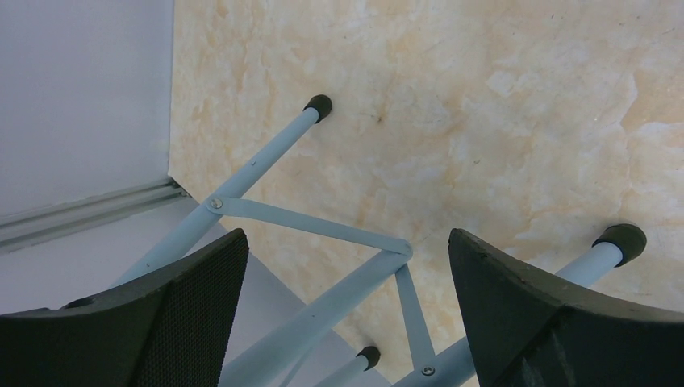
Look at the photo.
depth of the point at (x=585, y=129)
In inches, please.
7.8 inches
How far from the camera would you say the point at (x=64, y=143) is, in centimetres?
42.0 centimetres
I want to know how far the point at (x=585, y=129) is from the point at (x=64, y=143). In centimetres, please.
53.1 centimetres
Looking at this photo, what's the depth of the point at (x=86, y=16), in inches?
14.5 inches
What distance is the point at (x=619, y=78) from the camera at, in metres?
0.184 metres
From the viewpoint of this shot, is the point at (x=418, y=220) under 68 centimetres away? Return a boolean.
true
